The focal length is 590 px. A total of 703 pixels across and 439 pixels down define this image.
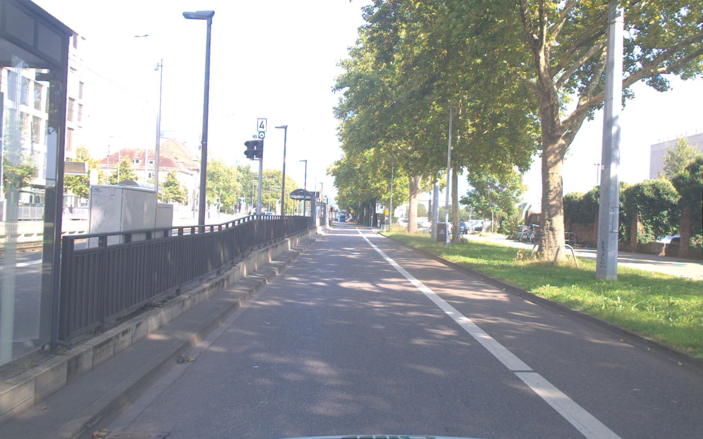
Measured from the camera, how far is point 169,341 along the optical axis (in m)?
6.60

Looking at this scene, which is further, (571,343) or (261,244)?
(261,244)

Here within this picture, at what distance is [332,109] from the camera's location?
6094cm

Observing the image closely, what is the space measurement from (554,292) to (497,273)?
12.5 ft

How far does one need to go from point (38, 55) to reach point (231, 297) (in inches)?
244

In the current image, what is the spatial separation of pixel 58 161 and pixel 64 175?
0.13 m

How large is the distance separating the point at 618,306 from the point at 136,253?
7.17m

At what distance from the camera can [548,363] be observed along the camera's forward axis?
6.36 meters

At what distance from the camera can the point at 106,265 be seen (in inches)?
227

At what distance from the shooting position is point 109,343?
5566 millimetres

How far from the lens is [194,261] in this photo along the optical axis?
936 cm

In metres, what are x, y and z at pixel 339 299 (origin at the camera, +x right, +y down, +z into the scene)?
(-0.34, 1.50, 11.17)

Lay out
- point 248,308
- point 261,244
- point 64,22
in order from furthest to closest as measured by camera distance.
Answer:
point 261,244, point 248,308, point 64,22

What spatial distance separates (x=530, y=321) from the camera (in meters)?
8.97

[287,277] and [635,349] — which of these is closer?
[635,349]

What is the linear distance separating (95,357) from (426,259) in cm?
1794

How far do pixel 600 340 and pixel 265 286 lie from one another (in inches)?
292

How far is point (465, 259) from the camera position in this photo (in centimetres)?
1924

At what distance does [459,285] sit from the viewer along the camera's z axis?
13.8 meters

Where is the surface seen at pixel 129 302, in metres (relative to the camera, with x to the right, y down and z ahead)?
(-2.49, 0.91, 6.47)

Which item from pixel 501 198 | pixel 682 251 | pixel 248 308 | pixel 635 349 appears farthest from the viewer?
pixel 501 198

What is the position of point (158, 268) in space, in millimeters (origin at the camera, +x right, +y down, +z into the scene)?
(-2514, 630, 7471)

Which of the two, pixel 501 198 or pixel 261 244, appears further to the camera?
pixel 501 198
